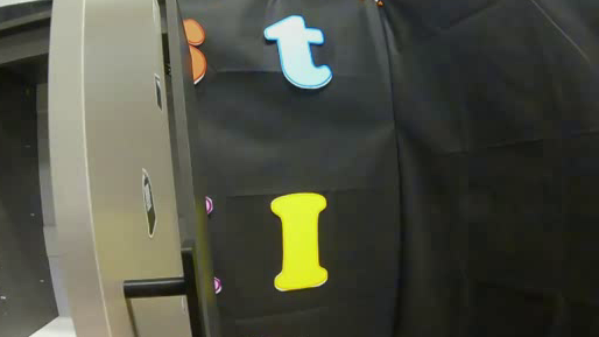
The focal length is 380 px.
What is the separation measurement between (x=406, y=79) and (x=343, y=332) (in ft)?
2.899

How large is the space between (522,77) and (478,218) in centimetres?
39.9

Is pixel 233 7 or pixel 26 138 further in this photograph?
pixel 233 7

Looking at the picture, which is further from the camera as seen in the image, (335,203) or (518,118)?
(335,203)

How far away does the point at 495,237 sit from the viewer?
32.42 inches

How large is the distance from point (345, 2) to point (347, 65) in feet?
0.906

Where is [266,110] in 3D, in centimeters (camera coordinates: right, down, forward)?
(-8.7, -18.3, 103.2)

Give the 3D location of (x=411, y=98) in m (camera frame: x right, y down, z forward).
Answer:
(0.347, -0.240, 1.112)

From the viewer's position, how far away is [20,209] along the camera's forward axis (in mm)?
584

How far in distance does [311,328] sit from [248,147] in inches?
24.00

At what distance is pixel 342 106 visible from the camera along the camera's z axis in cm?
110.4

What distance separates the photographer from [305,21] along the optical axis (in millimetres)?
1114

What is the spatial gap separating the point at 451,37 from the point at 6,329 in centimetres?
124.3

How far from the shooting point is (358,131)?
3.639 ft

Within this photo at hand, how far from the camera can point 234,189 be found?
981 mm

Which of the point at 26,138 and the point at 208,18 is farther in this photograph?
the point at 208,18

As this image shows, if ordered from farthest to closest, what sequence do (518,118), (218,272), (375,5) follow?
(375,5) > (218,272) > (518,118)

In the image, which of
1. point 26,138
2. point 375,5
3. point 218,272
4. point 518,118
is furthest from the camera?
point 375,5

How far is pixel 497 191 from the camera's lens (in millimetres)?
827

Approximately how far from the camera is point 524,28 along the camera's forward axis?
0.684m

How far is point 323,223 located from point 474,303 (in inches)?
19.28

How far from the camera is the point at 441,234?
1.005 m

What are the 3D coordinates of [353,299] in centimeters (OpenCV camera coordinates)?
(17.2, 42.9, 105.3)
